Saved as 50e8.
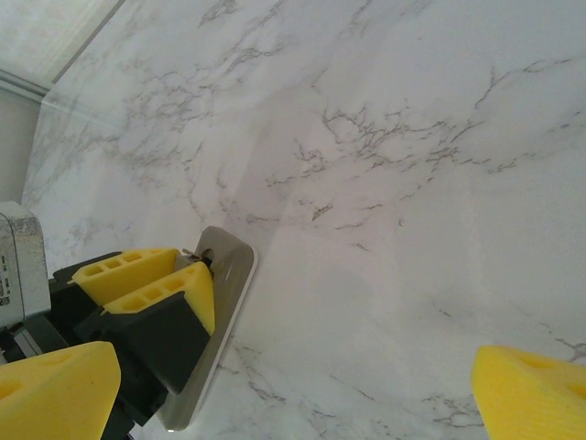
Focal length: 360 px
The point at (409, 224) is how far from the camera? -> 6.7 inches
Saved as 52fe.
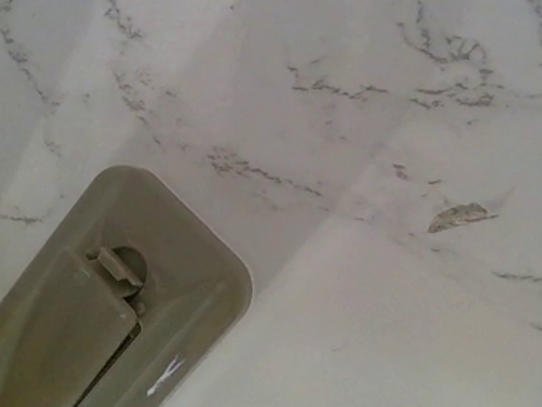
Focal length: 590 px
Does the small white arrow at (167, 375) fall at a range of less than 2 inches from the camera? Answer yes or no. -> no
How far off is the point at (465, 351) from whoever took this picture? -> 5.2 inches
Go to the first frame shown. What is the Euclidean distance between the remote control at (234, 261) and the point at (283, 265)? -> 1.2 inches
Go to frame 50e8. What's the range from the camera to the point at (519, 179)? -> 5.7 inches
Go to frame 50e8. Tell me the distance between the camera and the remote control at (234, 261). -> 8.7 inches
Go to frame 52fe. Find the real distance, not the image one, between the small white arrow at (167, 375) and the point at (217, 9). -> 3.6 inches
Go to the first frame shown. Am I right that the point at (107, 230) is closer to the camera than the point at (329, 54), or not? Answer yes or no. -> no
